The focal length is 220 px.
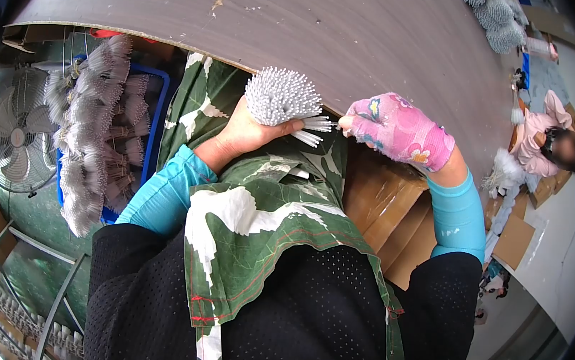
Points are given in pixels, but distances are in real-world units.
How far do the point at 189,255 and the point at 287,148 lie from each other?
0.839 ft

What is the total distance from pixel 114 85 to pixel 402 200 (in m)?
0.771

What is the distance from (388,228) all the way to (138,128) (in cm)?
78.0

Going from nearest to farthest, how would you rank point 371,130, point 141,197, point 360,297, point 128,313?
point 128,313 < point 360,297 < point 371,130 < point 141,197

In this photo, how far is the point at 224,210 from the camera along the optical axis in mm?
190

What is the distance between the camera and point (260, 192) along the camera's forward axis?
23.9 centimetres

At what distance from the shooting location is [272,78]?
22.8cm

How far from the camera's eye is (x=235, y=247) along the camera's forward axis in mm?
184

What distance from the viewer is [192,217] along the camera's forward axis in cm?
18.2

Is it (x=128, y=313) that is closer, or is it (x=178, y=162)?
(x=128, y=313)

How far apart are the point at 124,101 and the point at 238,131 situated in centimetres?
51.1

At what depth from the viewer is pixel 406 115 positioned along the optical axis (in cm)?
19.3

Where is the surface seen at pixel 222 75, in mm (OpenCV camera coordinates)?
(-104, -172, 319)

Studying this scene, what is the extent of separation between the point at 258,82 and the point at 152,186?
0.194m

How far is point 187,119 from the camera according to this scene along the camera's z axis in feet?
1.029

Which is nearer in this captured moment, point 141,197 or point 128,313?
point 128,313

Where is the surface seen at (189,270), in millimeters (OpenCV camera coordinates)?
(-76, 71, 149)

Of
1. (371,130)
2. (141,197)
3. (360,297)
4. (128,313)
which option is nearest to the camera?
(128,313)

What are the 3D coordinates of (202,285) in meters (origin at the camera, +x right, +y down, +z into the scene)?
(-0.064, 0.081, 0.145)

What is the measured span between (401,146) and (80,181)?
732 mm

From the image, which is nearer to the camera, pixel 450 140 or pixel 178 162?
pixel 450 140

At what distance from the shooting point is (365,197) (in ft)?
1.793

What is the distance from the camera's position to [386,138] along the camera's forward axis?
207mm
